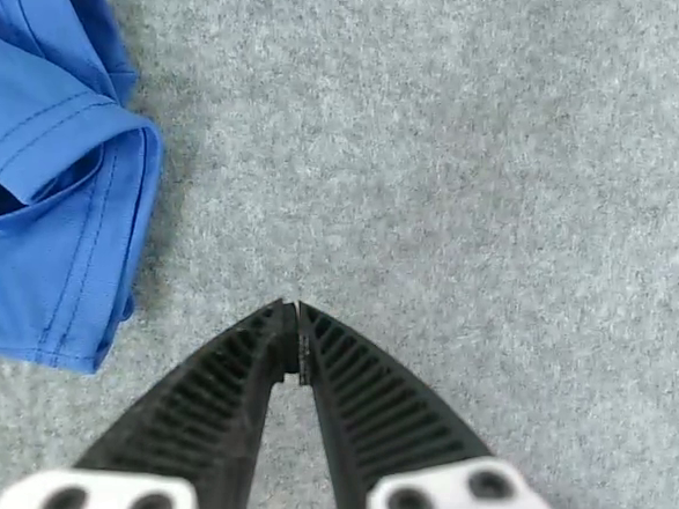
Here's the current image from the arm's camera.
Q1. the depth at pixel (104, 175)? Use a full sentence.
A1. The camera is separated from pixel (104, 175) by 18.7 centimetres.

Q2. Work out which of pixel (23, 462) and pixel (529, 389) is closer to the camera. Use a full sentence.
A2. Depth-wise, of pixel (23, 462) and pixel (529, 389), the nearer is pixel (23, 462).

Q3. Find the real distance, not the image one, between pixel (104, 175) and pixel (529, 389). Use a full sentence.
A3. The distance from pixel (104, 175) to pixel (529, 389) is 21.2 centimetres.

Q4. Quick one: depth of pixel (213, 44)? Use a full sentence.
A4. The camera sees pixel (213, 44) at a depth of 21.2 centimetres.

